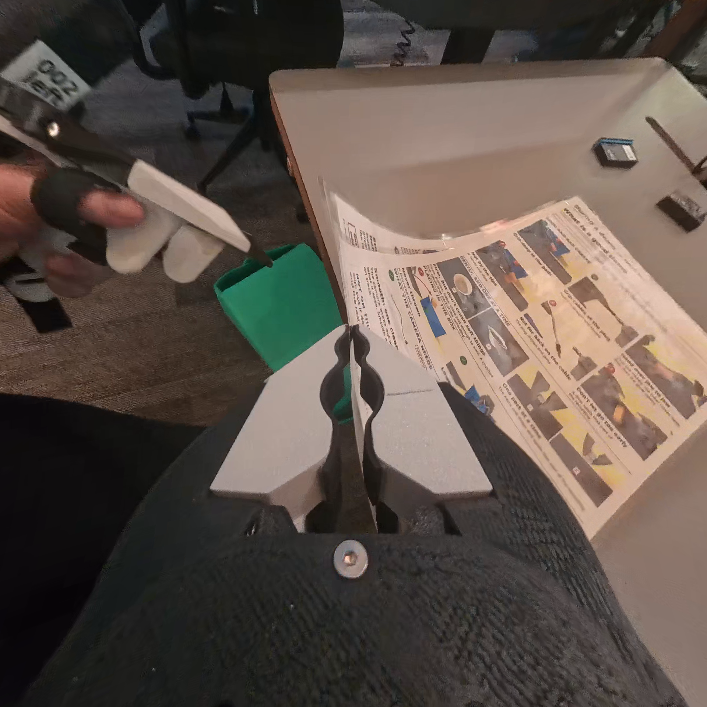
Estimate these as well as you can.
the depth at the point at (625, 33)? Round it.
Approximately 1.65 m.
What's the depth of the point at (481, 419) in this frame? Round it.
The depth is 0.08 m.
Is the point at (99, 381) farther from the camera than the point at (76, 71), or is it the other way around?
It would be the point at (99, 381).
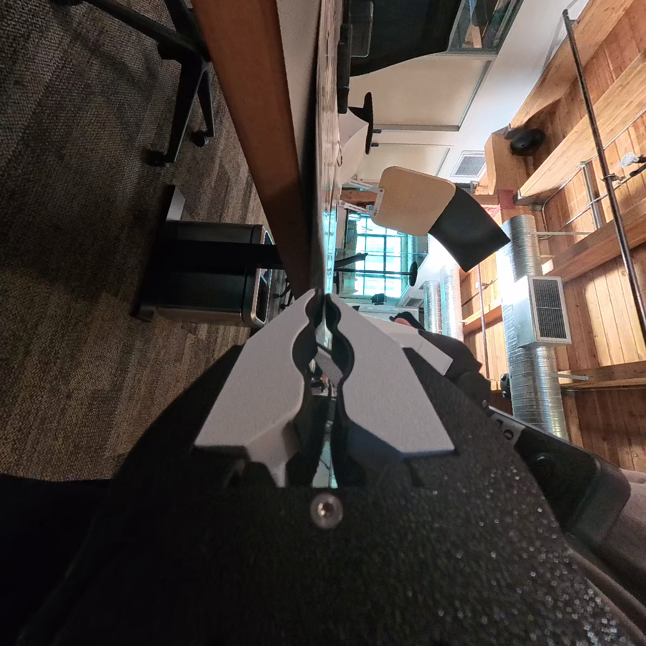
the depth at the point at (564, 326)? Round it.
Approximately 2.59 m.
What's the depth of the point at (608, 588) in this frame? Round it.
The depth is 0.17 m.
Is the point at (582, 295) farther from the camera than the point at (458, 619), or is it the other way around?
It would be the point at (582, 295).
